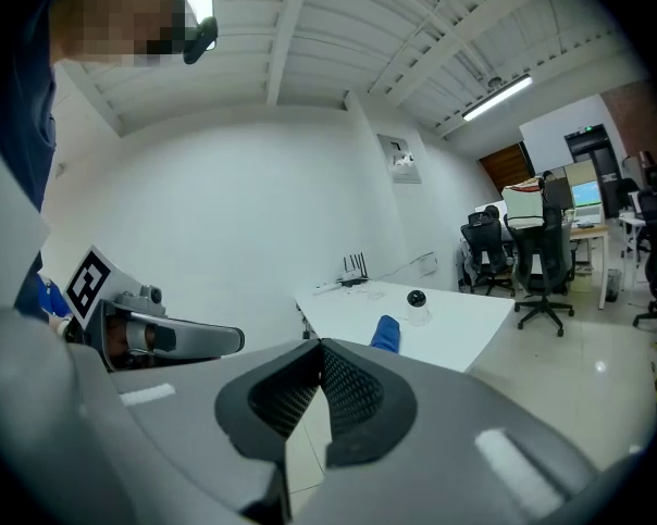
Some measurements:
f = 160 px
The distance from the camera to pixel (237,299) is 113.2 centimetres.
In camera coordinates, pixel (220,270) has a depth of 109.2 centimetres.
Taking pixel (200,352) as the reference, pixel (208,201) is farther away by 95.7 centimetres.
Of pixel (457,147) and pixel (222,265), the one farther from the camera is pixel (457,147).
Looking through the camera, pixel (206,244) is about 105.4 centimetres away.
The straight-line distance between pixel (457,147) and pixel (237,299) is 441.8 centimetres.
